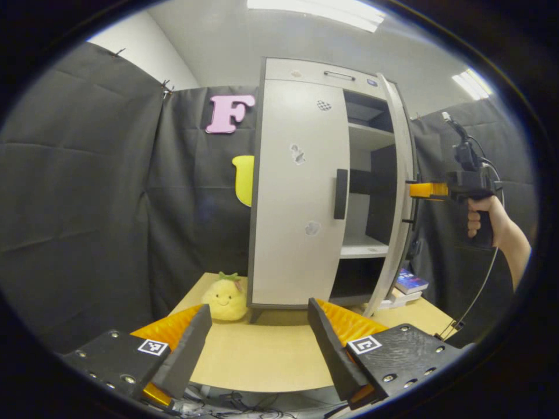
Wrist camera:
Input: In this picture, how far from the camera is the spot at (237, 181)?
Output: Estimated at 96.7 cm.
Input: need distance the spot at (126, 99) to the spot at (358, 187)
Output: I get 130.1 cm.
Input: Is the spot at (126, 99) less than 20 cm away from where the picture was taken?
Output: Nope.
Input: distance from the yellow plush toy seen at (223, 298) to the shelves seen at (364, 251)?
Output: They're about 55.4 cm apart.
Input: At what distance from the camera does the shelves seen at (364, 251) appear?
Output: About 59.8 cm.
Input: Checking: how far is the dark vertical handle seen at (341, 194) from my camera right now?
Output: 49.6 cm.
